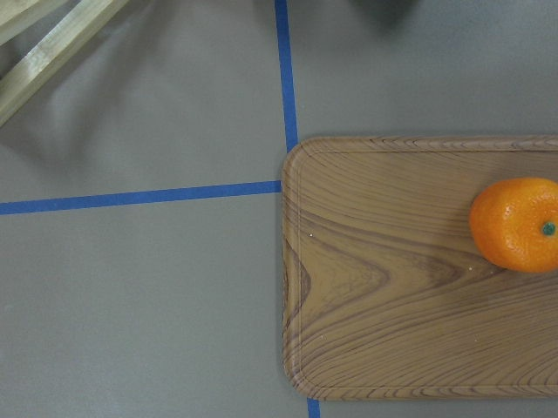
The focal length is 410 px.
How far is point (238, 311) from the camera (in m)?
0.345
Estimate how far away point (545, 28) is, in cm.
34.4
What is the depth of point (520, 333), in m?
0.334
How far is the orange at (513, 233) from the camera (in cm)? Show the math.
Physical span ≈ 6.8 cm
Edge pixels: (513, 178), (513, 270)
Span in the image = 270 - 178 = 92 px
Distance from the camera = focal length · physical span / span in the image = 410 · 6.8 / 92 = 30.3 cm
